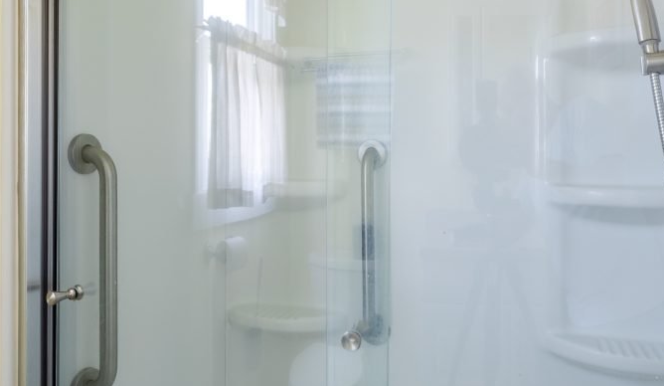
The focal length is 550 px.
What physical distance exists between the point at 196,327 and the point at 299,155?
0.46 meters

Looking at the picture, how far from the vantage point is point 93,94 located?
1080 millimetres

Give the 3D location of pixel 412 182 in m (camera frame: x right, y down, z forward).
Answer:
(0.17, -0.02, 1.11)

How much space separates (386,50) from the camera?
1.08 meters

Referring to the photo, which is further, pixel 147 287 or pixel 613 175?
pixel 147 287

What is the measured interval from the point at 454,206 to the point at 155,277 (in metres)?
0.64

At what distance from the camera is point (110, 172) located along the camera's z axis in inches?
41.8

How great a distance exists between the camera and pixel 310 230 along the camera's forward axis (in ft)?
3.71

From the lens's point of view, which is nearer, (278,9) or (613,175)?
(613,175)

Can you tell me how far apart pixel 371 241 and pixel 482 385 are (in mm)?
364

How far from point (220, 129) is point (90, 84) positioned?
0.91ft

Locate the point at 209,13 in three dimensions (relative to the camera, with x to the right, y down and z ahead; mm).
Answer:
(-267, -396, 1217)

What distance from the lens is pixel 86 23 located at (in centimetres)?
106

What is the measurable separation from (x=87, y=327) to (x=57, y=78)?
0.47 m

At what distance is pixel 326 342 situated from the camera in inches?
43.3

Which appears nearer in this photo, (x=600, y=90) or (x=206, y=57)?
(x=600, y=90)

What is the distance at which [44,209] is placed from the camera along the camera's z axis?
100cm

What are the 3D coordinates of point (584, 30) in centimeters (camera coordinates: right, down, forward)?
(47, -30, 97)

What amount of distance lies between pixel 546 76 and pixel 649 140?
0.70 feet

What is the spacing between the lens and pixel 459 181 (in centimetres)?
108

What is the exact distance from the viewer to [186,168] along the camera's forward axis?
122 centimetres
